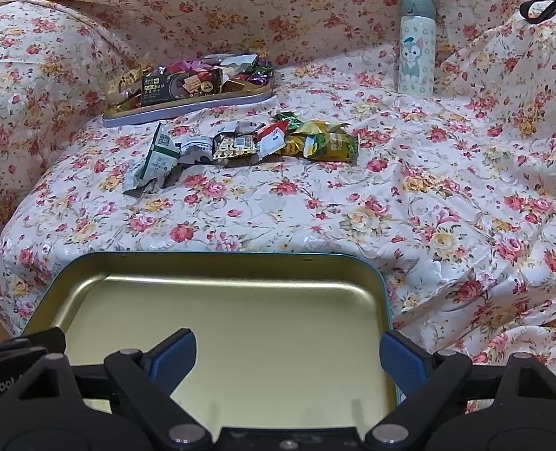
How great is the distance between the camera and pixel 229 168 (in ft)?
1.352

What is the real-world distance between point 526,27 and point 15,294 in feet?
2.673

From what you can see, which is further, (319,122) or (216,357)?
(319,122)

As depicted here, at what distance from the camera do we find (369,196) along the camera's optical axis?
1.128 ft

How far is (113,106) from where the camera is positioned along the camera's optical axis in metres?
0.554

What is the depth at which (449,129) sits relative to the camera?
455 millimetres

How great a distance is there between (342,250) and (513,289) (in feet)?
0.543

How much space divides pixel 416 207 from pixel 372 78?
405 mm

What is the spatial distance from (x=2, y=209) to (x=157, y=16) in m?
0.464

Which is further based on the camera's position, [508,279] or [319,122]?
[319,122]

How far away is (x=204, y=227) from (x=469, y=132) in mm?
401

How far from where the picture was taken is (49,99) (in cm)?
47.6

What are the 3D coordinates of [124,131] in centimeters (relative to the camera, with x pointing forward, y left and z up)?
(53.2, 26.0, 16.2)

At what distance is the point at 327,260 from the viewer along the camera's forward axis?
0.951ft

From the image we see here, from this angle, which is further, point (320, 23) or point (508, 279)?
point (320, 23)

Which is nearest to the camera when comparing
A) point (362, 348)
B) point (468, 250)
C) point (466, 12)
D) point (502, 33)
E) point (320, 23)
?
point (362, 348)

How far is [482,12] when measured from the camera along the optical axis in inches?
17.10

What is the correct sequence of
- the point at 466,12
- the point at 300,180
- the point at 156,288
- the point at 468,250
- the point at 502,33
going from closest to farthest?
the point at 468,250 < the point at 156,288 < the point at 300,180 < the point at 502,33 < the point at 466,12

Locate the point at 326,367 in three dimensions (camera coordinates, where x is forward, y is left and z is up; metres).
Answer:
(0.244, -0.036, -0.107)

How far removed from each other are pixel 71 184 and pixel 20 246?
12.2 cm

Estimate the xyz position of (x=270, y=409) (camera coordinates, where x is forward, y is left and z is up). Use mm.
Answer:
(224, 7, -132)

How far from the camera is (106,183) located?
16.31 inches

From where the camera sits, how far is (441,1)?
480 mm
